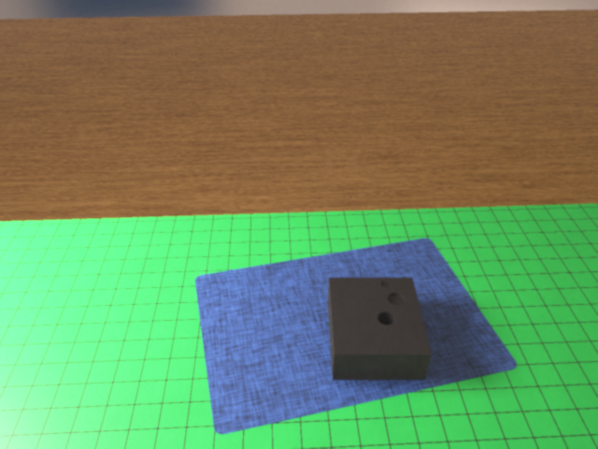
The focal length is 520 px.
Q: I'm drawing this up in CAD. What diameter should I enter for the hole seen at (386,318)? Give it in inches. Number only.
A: 0.9
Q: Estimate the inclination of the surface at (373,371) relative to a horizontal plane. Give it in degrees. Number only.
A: 90
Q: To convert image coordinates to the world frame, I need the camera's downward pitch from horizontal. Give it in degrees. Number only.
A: 38
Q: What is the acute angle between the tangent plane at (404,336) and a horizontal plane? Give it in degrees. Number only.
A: 0
